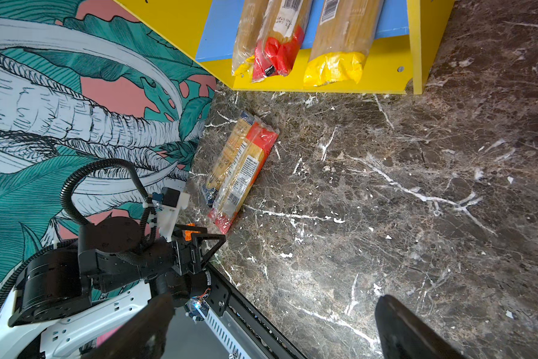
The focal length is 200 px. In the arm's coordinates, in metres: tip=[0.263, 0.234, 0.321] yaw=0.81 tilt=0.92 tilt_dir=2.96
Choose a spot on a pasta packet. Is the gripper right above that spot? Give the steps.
Pasta packet: pixel (349, 19)
Spot straight below the gripper: (384, 264)
Offset right in the image ≈ 0.023 m (measured parallel to the ground, though from here the point appears left of the landing spot)
Offset up in the image ≈ 0.276 m
Image right, in the arm's axes = (cos(yaw), sin(yaw)) = (cos(0.81), sin(0.81)) = (0.689, 0.724)
Image up, in the arm's axes = (-sin(yaw), cos(yaw)) = (-0.724, 0.689)
Move = offset right × image right + offset up × image up = 0.023 × (0.689, 0.724) + 0.276 × (-0.724, 0.689) = (-0.184, 0.207) m
Target = tip + move = (0.263, 0.234) + (-0.184, 0.207) = (0.079, 0.441) m
Length of the move = √((-0.184)² + 0.207²) = 0.277 m
Lined up (within 0.02 m)? 0.277 ≥ 0.02, so no
